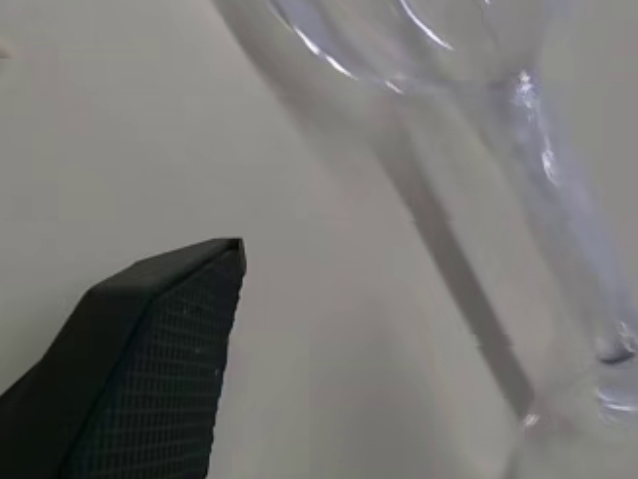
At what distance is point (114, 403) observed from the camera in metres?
0.07

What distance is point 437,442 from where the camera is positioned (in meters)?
0.17

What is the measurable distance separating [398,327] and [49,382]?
111 millimetres

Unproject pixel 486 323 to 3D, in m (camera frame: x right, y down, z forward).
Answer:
(0.043, 0.022, 0.197)

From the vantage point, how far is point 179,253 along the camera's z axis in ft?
0.30

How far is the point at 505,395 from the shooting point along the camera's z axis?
195 millimetres

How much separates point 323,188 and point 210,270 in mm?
76

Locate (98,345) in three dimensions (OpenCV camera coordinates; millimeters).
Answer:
(-19, 9, 70)

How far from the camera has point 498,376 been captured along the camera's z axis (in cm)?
19.4

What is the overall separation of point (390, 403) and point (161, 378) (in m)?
0.09

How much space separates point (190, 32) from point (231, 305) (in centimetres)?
7.2

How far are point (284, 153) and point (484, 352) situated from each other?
0.07 meters

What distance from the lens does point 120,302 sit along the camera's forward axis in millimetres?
75

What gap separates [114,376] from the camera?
0.07 meters

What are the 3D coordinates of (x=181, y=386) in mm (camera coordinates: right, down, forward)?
(-14, 15, 82)

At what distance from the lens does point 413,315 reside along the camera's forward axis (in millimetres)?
176

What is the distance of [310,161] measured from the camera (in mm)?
164
